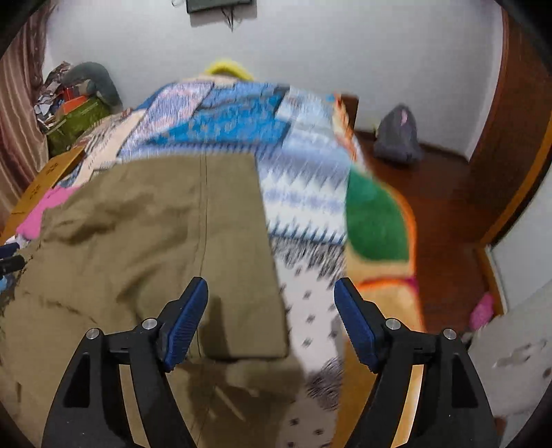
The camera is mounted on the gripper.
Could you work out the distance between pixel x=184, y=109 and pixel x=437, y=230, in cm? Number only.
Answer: 125.9
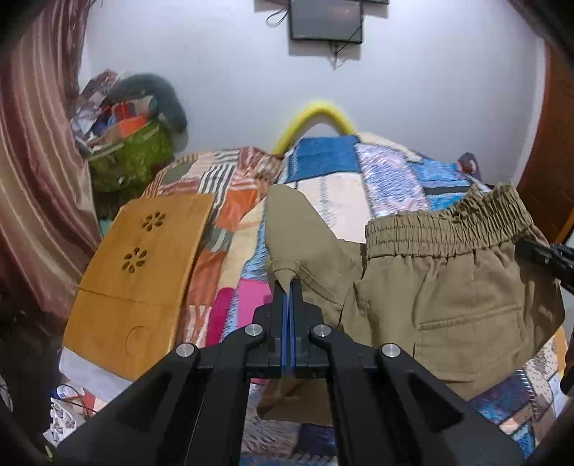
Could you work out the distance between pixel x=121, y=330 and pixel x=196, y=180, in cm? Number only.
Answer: 55.6
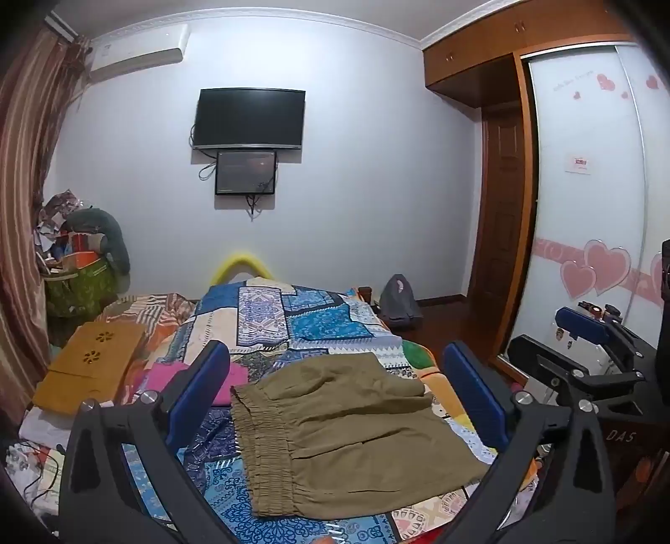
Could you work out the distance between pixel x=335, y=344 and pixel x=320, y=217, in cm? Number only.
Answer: 129.4
